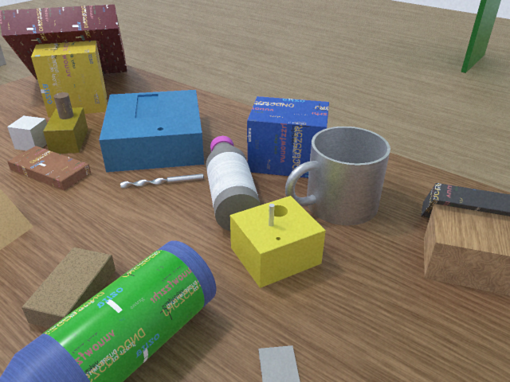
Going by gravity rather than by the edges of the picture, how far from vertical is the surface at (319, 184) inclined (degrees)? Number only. 0
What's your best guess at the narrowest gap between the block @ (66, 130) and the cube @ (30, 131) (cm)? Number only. 0.7
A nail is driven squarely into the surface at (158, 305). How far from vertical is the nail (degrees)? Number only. 47
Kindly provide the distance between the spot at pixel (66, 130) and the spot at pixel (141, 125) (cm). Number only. 10.3
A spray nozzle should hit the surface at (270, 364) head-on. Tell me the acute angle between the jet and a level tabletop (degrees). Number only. 90
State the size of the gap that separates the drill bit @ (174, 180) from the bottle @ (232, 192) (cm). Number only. 1.0
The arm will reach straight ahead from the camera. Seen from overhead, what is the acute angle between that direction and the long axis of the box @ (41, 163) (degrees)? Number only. 62
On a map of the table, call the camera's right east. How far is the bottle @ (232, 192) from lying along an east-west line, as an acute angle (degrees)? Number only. 80
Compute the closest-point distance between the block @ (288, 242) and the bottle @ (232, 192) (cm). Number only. 1.2
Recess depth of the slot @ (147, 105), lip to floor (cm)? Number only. 0.4
